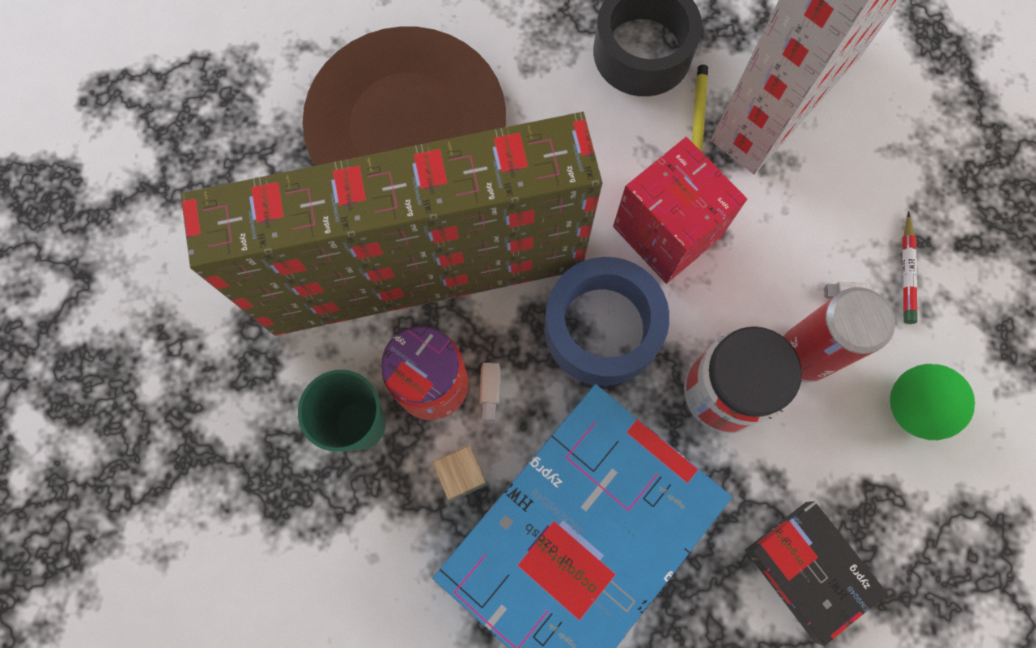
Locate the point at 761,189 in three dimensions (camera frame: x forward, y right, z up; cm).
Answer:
(80.8, 23.7, 13.1)

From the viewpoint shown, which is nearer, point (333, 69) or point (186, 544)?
point (186, 544)

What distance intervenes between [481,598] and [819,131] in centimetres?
55.0

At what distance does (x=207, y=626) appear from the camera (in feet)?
2.334

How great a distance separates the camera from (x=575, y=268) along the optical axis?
739mm

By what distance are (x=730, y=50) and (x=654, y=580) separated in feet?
1.733

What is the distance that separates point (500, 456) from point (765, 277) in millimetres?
302

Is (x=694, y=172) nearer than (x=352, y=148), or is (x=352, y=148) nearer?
(x=694, y=172)

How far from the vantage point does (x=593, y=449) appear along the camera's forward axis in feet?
2.268

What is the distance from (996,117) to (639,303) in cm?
41.6

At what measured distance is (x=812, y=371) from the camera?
718 mm

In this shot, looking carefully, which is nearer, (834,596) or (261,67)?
(834,596)

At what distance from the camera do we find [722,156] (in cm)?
81.7

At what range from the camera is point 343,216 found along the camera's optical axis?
582mm

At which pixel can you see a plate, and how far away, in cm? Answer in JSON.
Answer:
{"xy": [399, 95], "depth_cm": 82.9}

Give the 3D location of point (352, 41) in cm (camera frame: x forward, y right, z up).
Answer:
(82.7, -16.5, 28.2)

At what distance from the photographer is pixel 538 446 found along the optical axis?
0.748 m

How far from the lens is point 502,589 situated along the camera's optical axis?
664mm

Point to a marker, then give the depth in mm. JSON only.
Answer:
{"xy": [910, 274], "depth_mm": 775}
